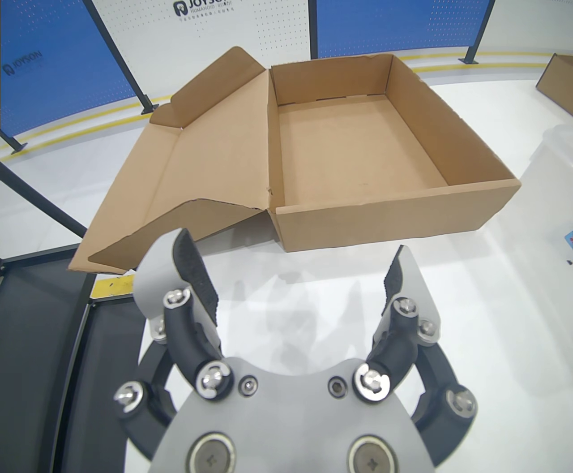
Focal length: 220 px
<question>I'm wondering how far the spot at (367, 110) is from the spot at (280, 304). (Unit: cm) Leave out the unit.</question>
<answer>34.7</answer>
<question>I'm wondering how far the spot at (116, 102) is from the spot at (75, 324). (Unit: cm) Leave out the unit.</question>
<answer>188.6</answer>
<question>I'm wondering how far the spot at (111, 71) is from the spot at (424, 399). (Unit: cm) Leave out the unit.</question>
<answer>211.3</answer>
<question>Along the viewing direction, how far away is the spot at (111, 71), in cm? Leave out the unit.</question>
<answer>133.4</answer>
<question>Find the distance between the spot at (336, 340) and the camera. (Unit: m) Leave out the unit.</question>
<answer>0.182</answer>
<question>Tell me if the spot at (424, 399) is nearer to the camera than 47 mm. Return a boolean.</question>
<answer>False</answer>
